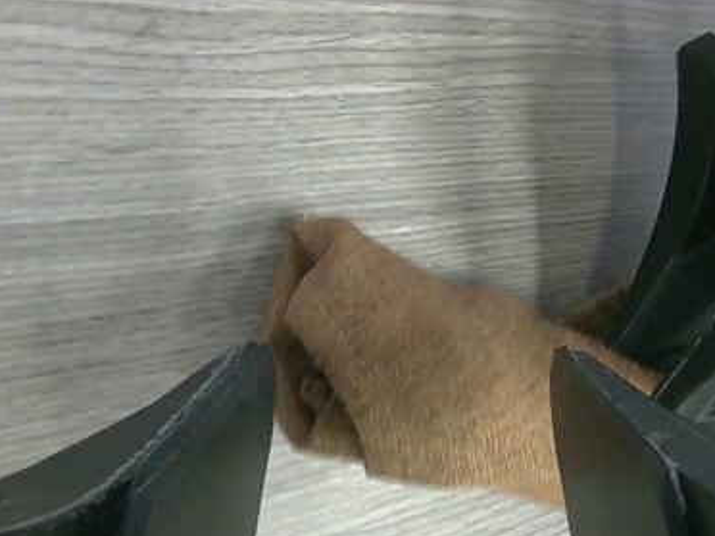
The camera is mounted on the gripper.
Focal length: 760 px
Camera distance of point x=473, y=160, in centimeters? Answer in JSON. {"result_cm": 21.5}
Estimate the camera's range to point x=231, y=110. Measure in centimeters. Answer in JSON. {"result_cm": 18.1}
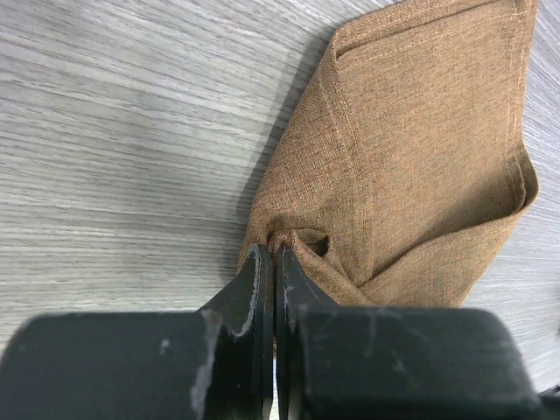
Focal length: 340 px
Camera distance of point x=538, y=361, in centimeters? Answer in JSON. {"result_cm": 50.1}
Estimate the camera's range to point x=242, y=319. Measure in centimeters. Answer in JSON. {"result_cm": 7.2}
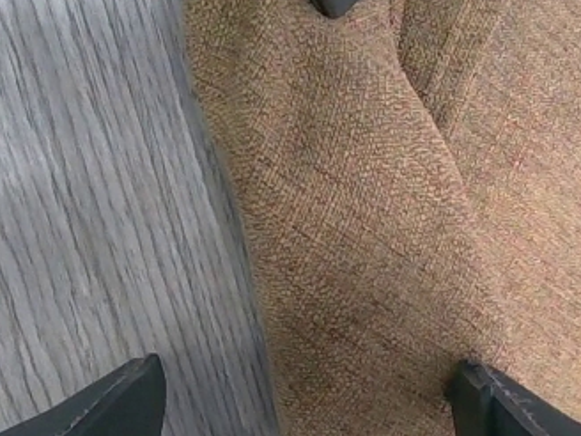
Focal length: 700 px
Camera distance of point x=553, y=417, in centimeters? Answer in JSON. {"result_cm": 10.5}
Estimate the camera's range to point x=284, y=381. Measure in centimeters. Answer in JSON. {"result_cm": 14.8}
